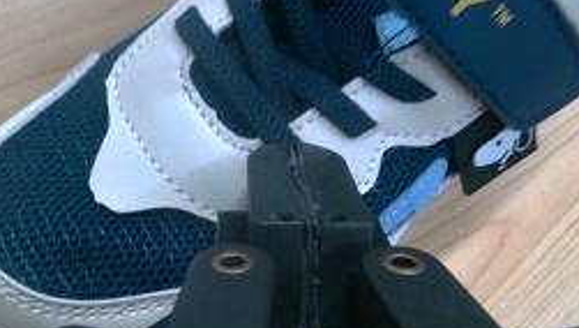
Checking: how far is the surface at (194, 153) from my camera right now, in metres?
0.107 m

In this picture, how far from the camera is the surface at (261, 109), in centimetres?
10.6 cm

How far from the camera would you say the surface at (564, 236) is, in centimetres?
18.3 cm

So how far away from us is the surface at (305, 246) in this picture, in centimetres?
8.1 cm

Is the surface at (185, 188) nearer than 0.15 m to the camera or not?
yes

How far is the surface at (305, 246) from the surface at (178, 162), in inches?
1.6 in

